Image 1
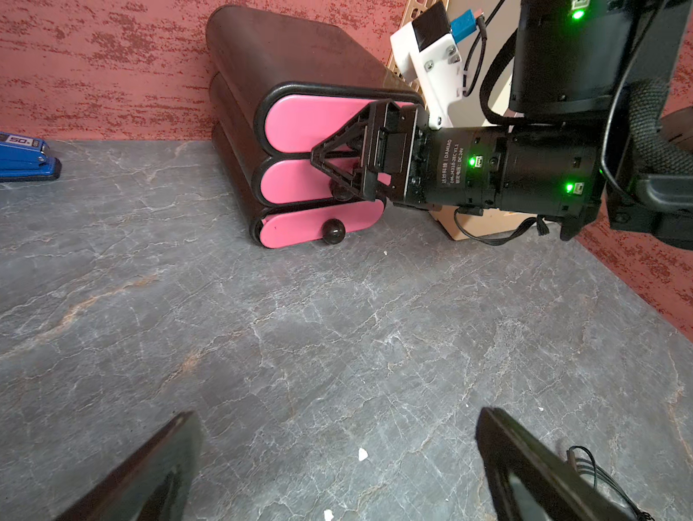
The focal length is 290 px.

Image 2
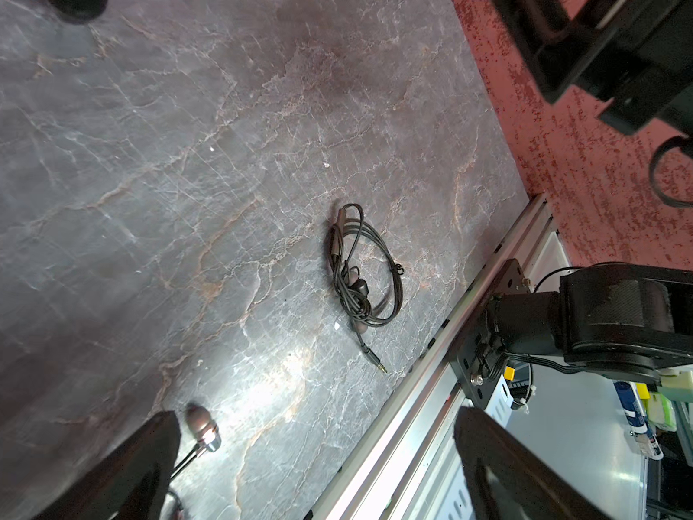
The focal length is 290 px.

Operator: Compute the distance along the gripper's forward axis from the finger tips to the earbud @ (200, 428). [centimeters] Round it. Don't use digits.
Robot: four centimetres
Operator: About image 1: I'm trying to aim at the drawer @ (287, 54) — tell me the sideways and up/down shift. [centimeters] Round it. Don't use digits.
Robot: five centimetres left and twelve centimetres up
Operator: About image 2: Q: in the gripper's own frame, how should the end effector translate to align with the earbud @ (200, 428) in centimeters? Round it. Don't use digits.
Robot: seven centimetres left and seven centimetres down
